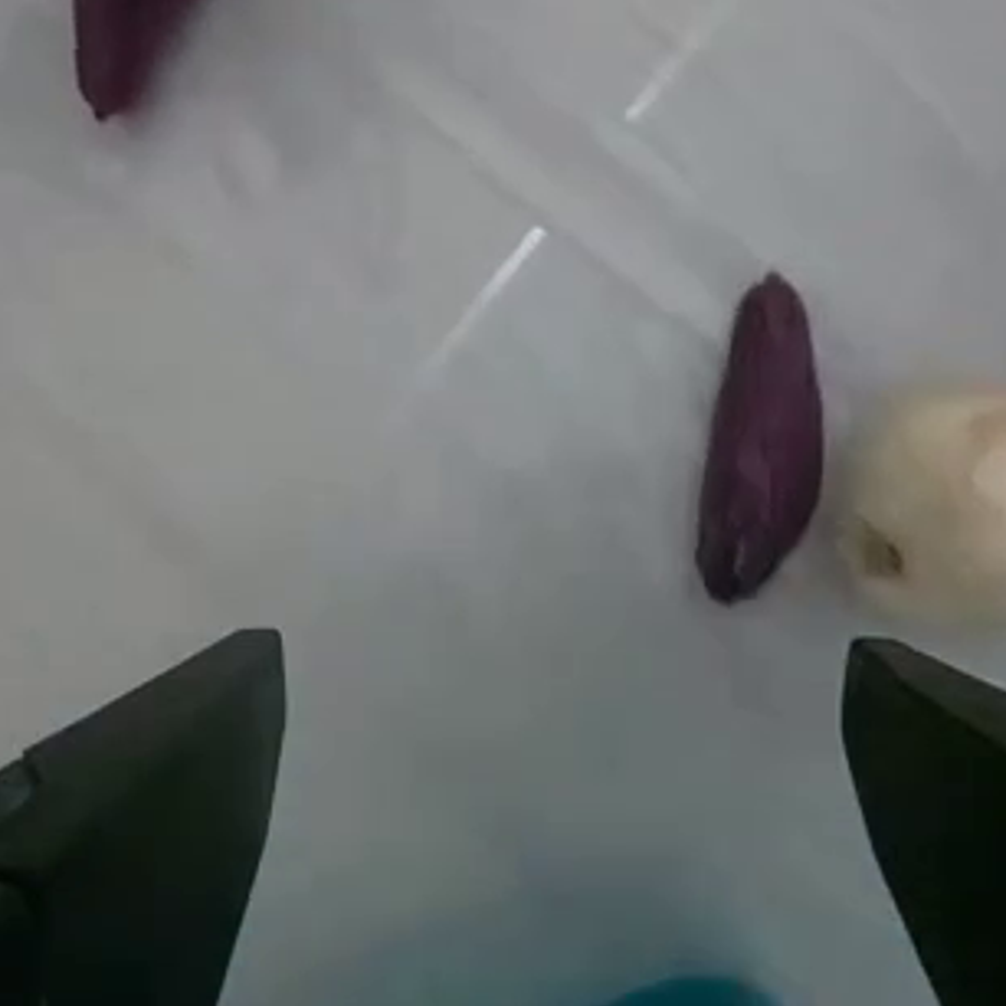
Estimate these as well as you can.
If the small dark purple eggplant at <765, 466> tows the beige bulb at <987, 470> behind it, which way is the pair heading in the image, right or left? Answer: left
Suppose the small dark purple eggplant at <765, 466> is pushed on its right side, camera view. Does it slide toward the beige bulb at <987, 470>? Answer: no
